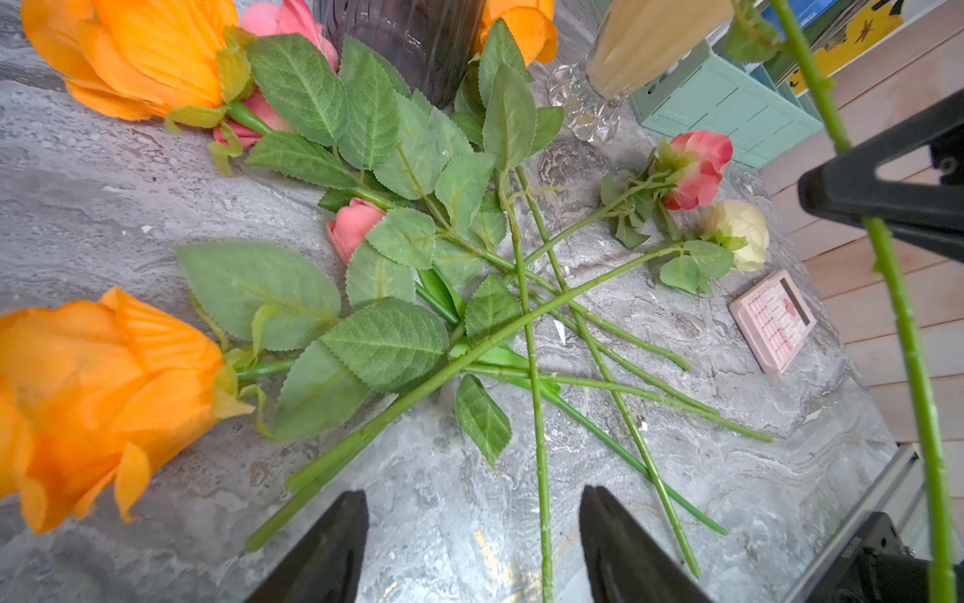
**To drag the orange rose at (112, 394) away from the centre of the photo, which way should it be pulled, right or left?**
left

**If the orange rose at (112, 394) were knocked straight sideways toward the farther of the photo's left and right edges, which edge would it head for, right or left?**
right

